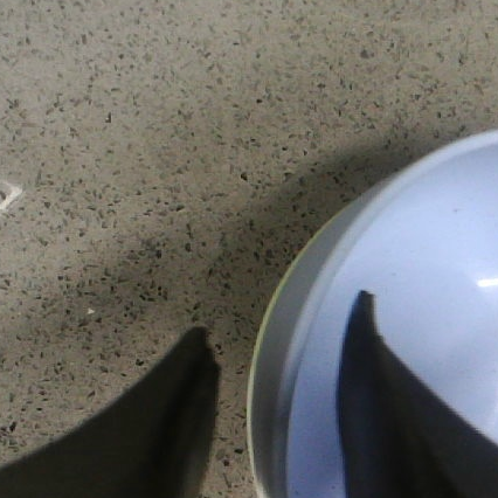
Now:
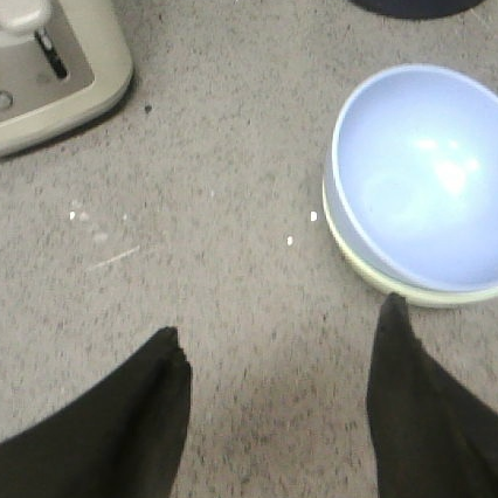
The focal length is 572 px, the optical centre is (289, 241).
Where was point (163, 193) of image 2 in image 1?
out of view
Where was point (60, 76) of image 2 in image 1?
out of view
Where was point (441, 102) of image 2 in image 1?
out of view
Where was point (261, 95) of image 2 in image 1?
[136, 57]
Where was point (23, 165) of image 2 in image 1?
out of view
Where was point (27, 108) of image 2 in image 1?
out of view
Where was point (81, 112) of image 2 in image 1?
out of view
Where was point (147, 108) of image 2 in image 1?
out of view
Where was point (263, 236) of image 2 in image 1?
hidden
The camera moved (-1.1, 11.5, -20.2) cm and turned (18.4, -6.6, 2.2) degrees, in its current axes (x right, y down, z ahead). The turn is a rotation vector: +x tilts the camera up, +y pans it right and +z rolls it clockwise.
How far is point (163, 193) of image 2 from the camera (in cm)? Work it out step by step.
In image 1: out of view, so can't triangulate
Depth ≈ 39.4 cm
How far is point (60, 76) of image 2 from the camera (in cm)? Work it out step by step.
In image 1: out of view, so can't triangulate
Depth ≈ 36.3 cm
